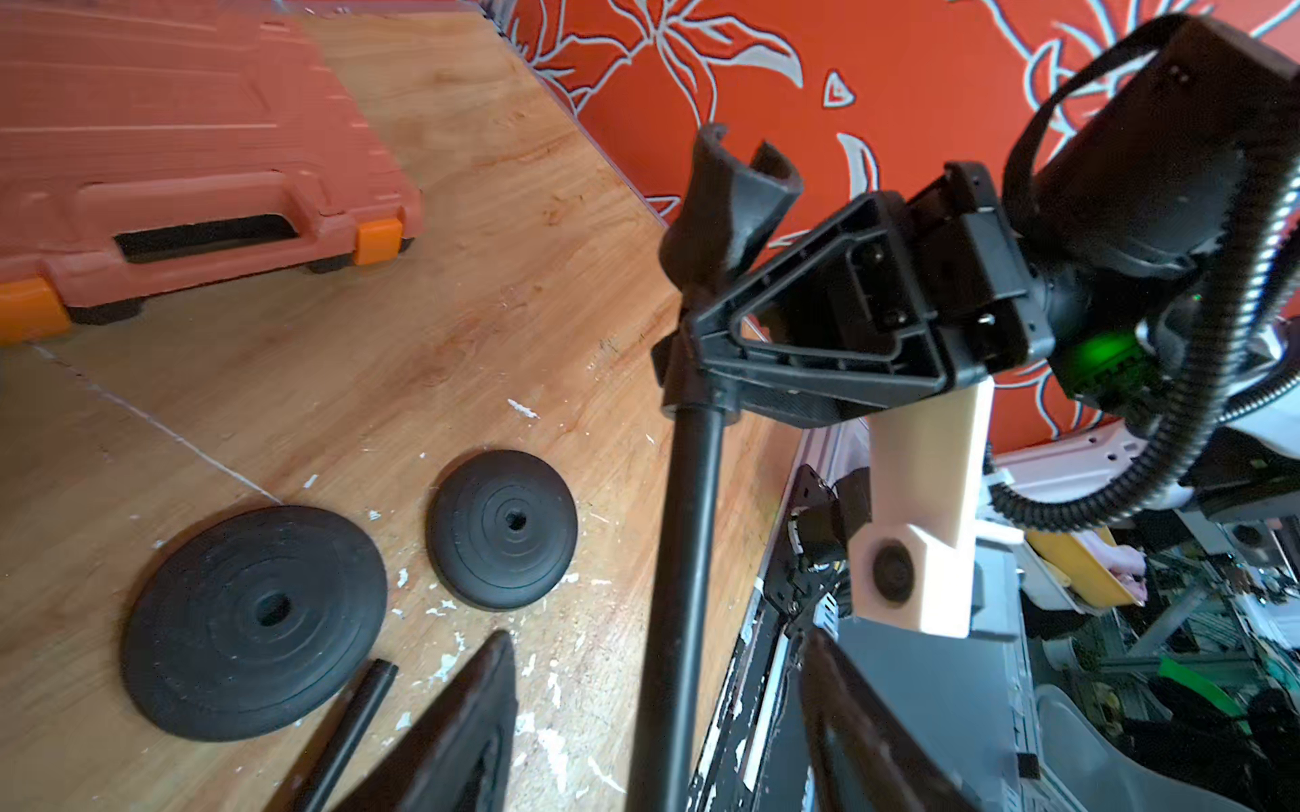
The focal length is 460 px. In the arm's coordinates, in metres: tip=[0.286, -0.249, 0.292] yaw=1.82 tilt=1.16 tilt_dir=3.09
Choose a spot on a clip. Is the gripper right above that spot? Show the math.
Clip: pixel (731, 197)
Where the gripper would land: (411, 700)
Gap right in the image ≈ 0.006 m
Gap up in the image ≈ 0.112 m
Image right, in the arm's axes = (cos(yaw), sin(yaw)) = (cos(1.82), sin(1.82)) = (-0.247, 0.969)
Image up, in the arm's axes = (-sin(yaw), cos(yaw)) = (-0.969, -0.247)
Move = gap right × image right + gap up × image up = 0.006 × (-0.247, 0.969) + 0.112 × (-0.969, -0.247) = (-0.110, -0.022) m
Target = tip + move = (0.286, -0.249) + (-0.110, -0.022) = (0.176, -0.271) m
Distance to move = √((-0.110)² + (-0.022)²) = 0.112 m
Lined up (within 0.02 m)? 0.112 ≥ 0.02, so no
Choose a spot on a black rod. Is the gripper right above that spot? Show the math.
Black rod: pixel (686, 562)
Where the gripper would land: (411, 700)
Gap right in the image ≈ 0.020 m
Gap up in the image ≈ 0.024 m
Image right, in the arm's axes = (cos(yaw), sin(yaw)) = (cos(1.82), sin(1.82)) = (-0.247, 0.969)
Image up, in the arm's axes = (-sin(yaw), cos(yaw)) = (-0.969, -0.247)
Move = gap right × image right + gap up × image up = 0.020 × (-0.247, 0.969) + 0.024 × (-0.969, -0.247) = (-0.028, 0.013) m
Target = tip + move = (0.286, -0.249) + (-0.028, 0.013) = (0.258, -0.236) m
Distance to move = √((-0.028)² + 0.013²) = 0.031 m
Lined up (within 0.02 m)? 0.031 ≥ 0.02, so no
